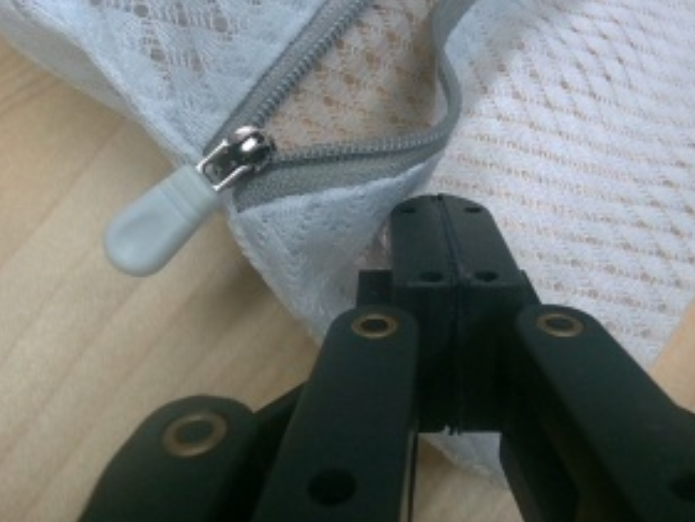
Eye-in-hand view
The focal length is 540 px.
The point at x=1, y=429 and the point at x=572, y=169: which one is nearer to the camera? Answer: point at x=1, y=429
Camera-to-point at x=671, y=243 range, in meters? Digits only. Answer: 0.115
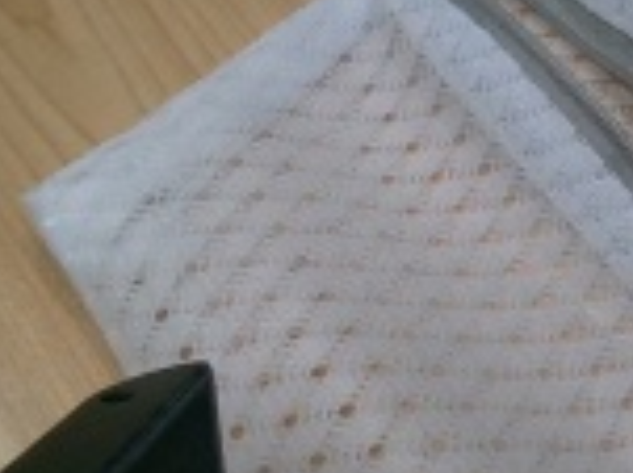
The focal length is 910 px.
The point at x=513, y=458 and the point at x=454, y=223: which one is nearer to the camera? Answer: point at x=513, y=458
Camera-to-point at x=115, y=416 range, in meters? Digits only. Answer: 0.082
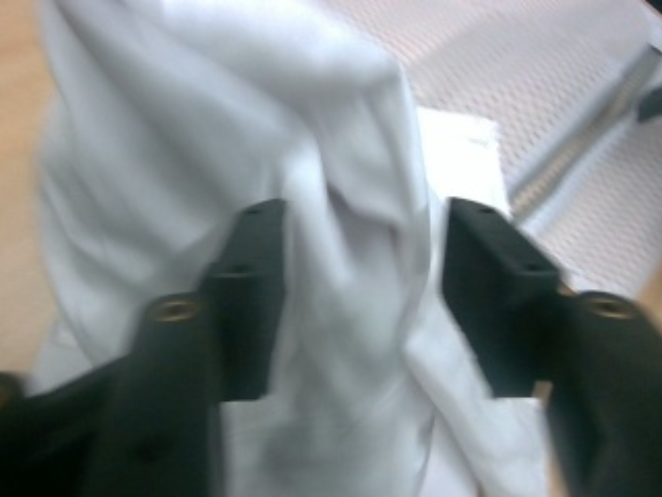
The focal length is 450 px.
The point at x=56, y=359 and the point at x=197, y=423: which one is nearer to the camera? Answer: point at x=197, y=423
Camera-to-point at x=311, y=471 range, in meters? Digits only. Answer: 0.171
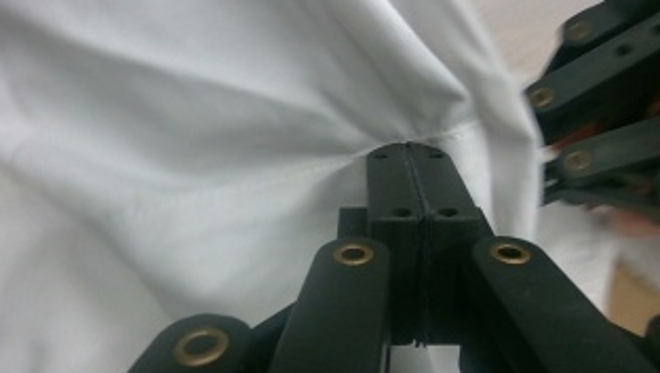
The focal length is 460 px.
The point at x=55, y=283 and the point at x=397, y=192: which one is nearer to the camera? Answer: point at x=397, y=192
Camera-to-point at x=13, y=232 range, in meters? Digits only. Answer: 0.144
